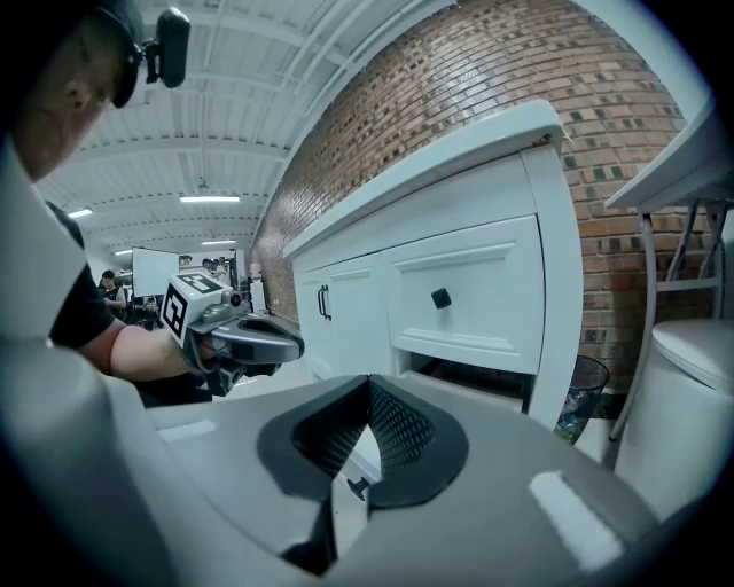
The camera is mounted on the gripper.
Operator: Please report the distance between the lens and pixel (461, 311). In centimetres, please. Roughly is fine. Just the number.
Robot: 26
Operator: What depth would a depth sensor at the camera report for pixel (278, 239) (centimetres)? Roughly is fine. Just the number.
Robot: 257
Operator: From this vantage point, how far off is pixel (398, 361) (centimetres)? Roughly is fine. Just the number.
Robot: 40
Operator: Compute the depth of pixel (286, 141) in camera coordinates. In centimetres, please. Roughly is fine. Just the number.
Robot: 191
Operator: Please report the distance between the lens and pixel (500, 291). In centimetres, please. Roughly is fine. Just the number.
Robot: 21
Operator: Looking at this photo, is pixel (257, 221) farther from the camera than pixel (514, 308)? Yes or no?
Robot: Yes
